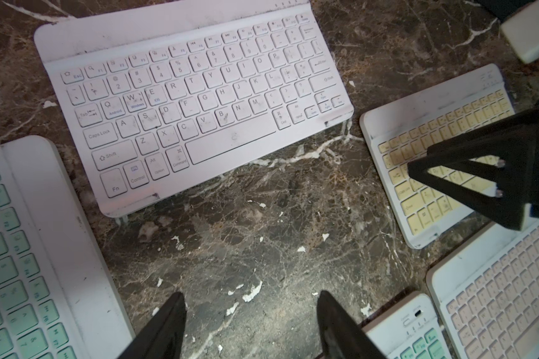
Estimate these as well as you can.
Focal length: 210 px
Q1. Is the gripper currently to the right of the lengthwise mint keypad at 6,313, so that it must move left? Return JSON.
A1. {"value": true}

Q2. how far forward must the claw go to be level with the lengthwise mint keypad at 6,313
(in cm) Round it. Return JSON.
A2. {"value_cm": 3}

